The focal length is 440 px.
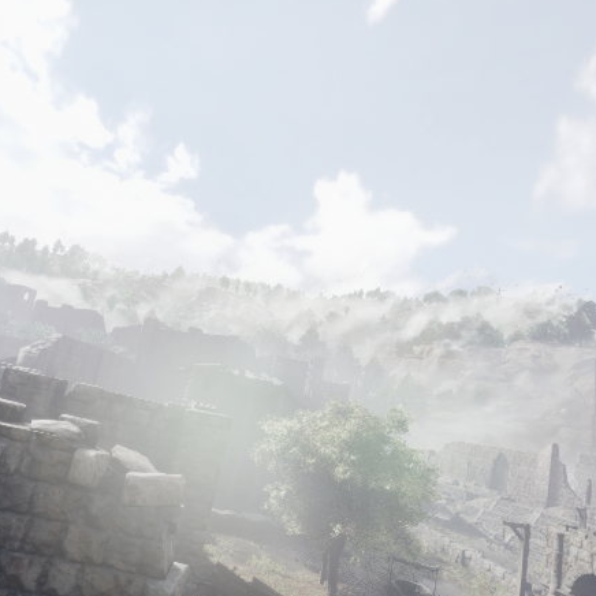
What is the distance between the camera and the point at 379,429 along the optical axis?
55.8 ft

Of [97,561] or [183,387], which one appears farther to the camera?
[183,387]

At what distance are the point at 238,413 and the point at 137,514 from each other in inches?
1140

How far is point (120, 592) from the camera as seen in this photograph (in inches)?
196

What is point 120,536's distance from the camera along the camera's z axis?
5.11 m

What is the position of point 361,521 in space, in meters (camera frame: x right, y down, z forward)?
(2.16, 7.86, 14.67)

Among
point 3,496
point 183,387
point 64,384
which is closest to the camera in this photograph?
point 3,496

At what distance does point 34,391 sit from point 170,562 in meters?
7.31

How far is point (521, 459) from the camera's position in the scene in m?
44.4

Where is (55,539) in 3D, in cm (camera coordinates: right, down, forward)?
(-298, 298, 497)

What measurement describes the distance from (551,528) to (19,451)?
86.6ft

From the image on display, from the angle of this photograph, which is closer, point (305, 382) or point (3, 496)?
point (3, 496)

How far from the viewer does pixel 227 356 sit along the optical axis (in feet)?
153

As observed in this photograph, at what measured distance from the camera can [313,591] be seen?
18365mm

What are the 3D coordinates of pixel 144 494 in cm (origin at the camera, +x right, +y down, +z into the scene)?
(-193, 249, 518)

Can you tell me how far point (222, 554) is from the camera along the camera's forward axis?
2012 cm

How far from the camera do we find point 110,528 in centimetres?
511

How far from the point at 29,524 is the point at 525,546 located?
23.9 m

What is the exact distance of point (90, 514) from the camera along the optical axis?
16.7ft

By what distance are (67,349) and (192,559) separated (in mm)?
23932

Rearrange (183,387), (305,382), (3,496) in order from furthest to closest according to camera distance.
1. (305,382)
2. (183,387)
3. (3,496)

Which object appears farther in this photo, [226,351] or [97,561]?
[226,351]

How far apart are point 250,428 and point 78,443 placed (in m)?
29.1
